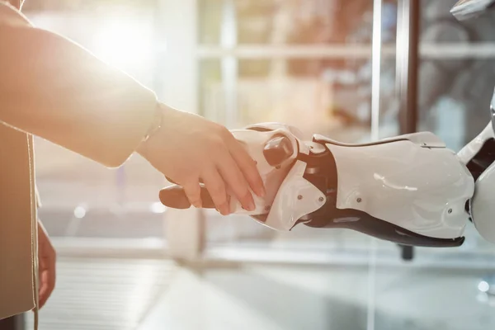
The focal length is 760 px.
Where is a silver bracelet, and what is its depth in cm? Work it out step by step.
Position in the image: (155, 124)
Edges: (145, 141), (161, 107)
Size in pixels = √((161 - 145)² + (141 - 107)²) = 38 px
Real size ≈ 4.7 cm
Depth = focal length · real size / size in pixels = 760 · 4.7 / 38 = 94.0 cm
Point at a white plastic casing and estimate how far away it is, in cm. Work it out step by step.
Position in the image: (406, 184)
Edges: (337, 164), (465, 202)
Size in pixels = √((465 - 337)² + (202 - 164)²) = 134 px
Real size ≈ 19.3 cm
Depth = focal length · real size / size in pixels = 760 · 19.3 / 134 = 109.5 cm
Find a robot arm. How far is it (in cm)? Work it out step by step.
Position in the image: (355, 185)
Edges: (162, 190), (472, 195)
Size in pixels = √((472 - 162)² + (195 - 190)²) = 310 px
Real size ≈ 44.5 cm
Depth = focal length · real size / size in pixels = 760 · 44.5 / 310 = 109.1 cm
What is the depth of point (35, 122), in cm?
95.2
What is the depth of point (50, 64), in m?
0.939
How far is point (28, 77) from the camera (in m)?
0.938
